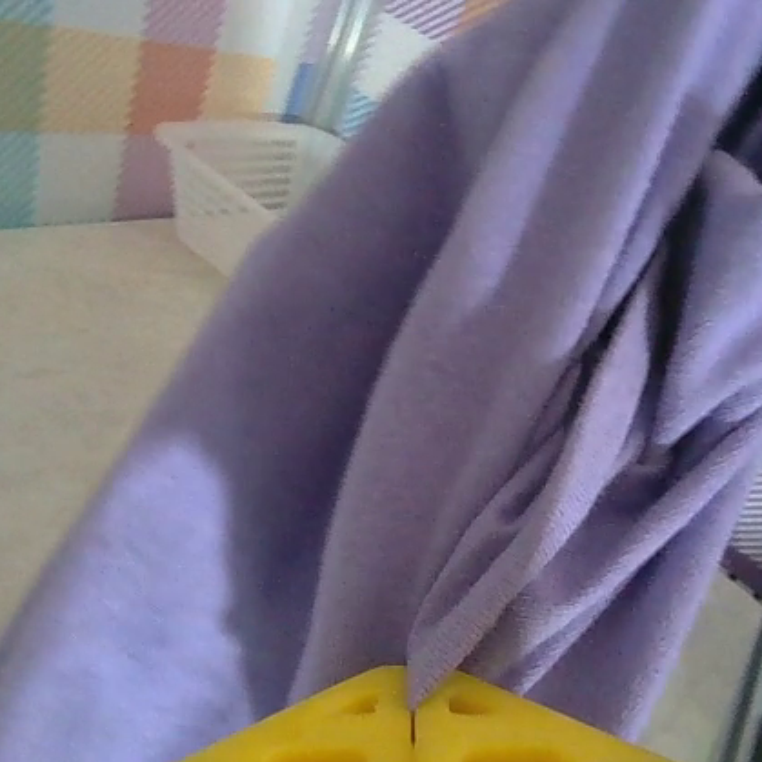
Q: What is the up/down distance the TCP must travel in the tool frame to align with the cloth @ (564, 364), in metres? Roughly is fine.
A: 0.04 up
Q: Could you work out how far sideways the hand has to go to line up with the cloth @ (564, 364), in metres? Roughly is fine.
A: 0.02 to the right
